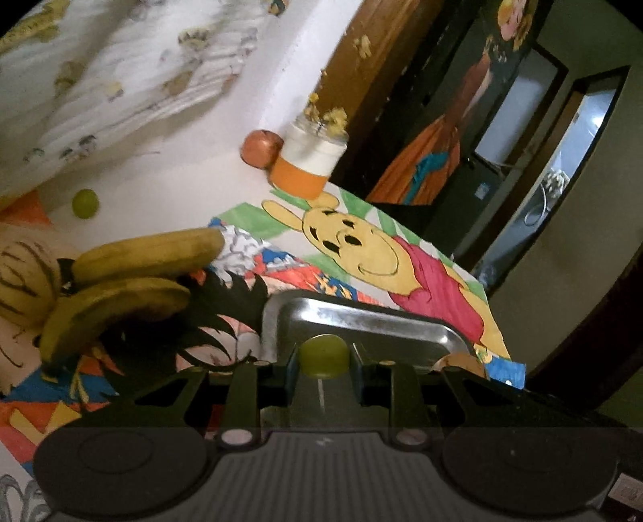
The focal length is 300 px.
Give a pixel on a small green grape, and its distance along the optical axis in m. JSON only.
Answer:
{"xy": [324, 355], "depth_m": 0.140}

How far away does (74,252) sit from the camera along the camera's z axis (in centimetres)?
16.8

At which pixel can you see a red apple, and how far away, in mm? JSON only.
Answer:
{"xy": [261, 149], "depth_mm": 407}

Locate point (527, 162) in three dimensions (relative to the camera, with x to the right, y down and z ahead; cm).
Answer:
(153.6, -88.1, 175.2)

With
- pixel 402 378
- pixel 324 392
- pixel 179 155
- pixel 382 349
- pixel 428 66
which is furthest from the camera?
pixel 428 66

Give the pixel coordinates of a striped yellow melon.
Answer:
(24, 277)

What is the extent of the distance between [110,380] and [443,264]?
18.61 inches

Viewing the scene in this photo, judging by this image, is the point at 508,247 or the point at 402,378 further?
the point at 508,247

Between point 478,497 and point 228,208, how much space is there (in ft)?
1.07

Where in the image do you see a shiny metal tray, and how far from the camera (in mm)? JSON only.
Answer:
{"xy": [362, 321], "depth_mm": 251}

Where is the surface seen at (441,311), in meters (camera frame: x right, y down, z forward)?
(0.143, 0.041, 0.344)

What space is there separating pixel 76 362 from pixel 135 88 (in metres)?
0.22

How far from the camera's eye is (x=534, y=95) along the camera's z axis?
1.52 metres

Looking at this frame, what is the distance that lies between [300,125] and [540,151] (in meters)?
2.20

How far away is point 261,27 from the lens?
0.25 meters

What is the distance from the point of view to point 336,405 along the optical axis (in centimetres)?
18.4

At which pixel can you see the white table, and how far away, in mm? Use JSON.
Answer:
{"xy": [181, 177], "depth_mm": 312}

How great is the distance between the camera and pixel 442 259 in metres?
0.48

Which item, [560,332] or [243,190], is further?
[560,332]

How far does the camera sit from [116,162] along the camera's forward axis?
0.24 m

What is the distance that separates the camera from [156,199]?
262 mm

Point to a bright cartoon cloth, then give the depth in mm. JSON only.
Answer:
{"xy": [362, 249], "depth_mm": 375}

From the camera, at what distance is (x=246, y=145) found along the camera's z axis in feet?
1.36
